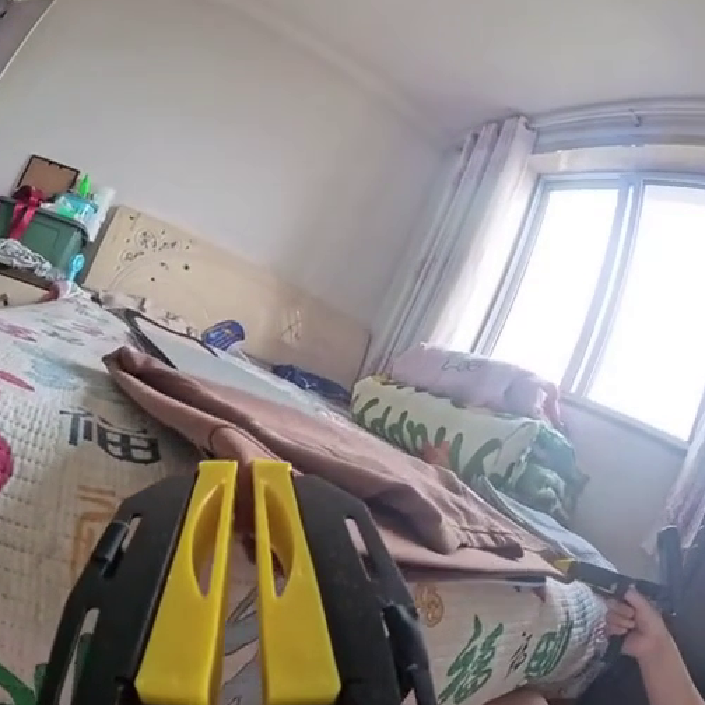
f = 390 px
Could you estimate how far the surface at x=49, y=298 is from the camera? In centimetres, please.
approx. 159.2 cm

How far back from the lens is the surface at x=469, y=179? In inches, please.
approx. 124.2 in

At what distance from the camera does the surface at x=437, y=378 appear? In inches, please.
approx. 78.7 in

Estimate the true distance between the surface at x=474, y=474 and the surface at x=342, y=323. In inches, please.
approx. 82.3 in

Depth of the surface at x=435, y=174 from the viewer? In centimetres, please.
approx. 370.3 cm

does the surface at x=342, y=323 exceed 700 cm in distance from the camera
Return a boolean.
false

